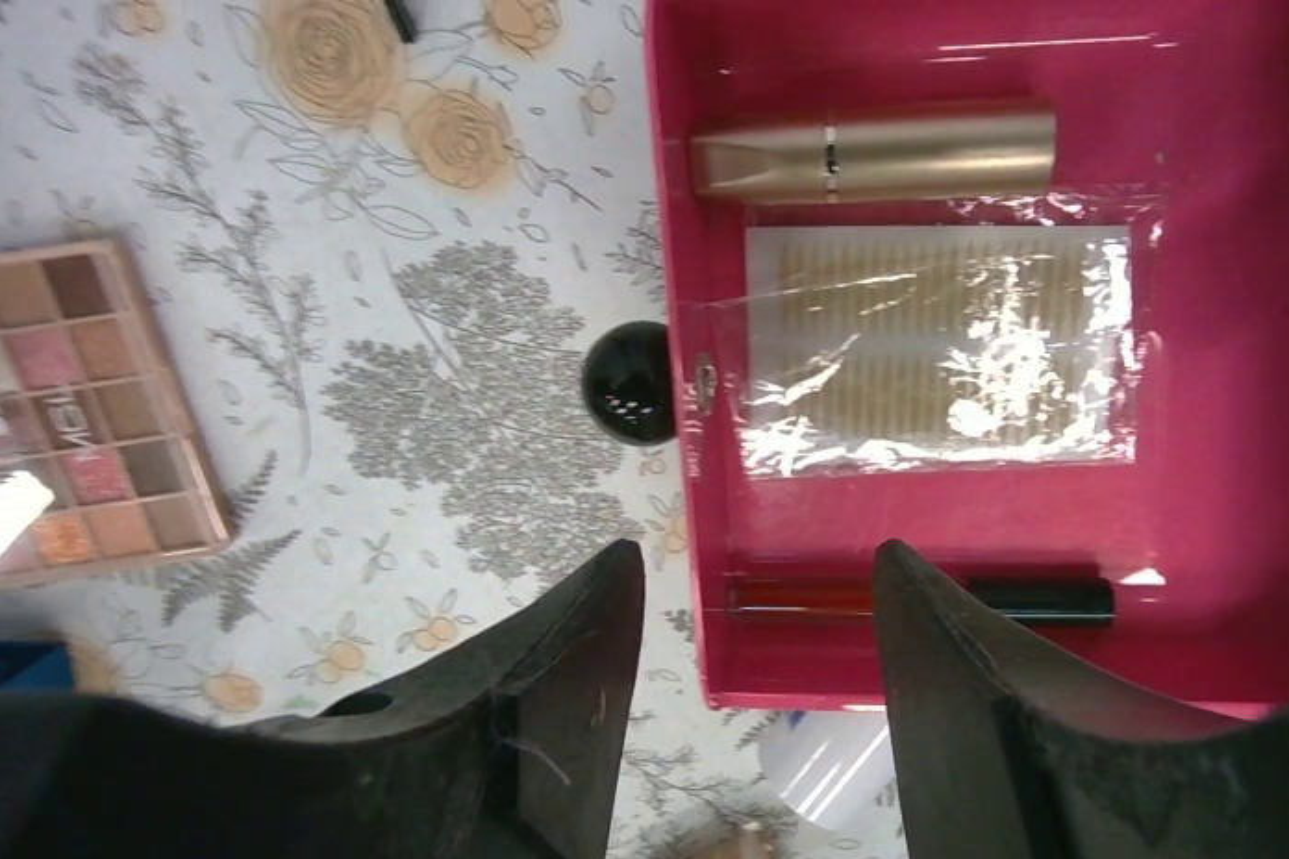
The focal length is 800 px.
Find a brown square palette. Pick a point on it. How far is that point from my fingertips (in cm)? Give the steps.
Where the fingertips would meet: at (756, 552), depth ≈ 14.9 cm
Brown square palette: at (80, 421), depth ≈ 24.8 cm
Forward = object depth - fingertip depth = 24.8 - 14.9 = 9.9 cm
Right of the fingertips ≈ -21.2 cm
Down from the fingertips ≈ -2.8 cm
Distance = √(forward² + right² + down²) = √(9.9² + (-21.2)² + (-2.8)²) = 23.6 cm
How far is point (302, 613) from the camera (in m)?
0.280
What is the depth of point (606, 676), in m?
0.113
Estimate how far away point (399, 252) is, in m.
0.246
